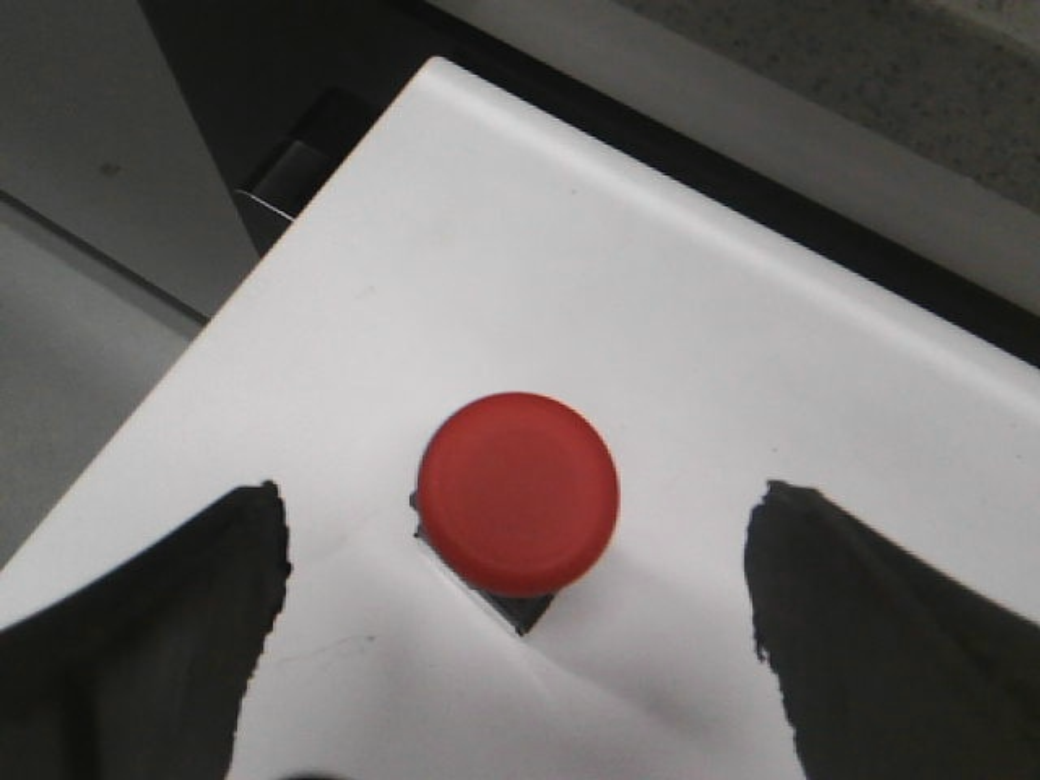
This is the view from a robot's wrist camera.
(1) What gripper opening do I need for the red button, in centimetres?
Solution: 3.8 cm
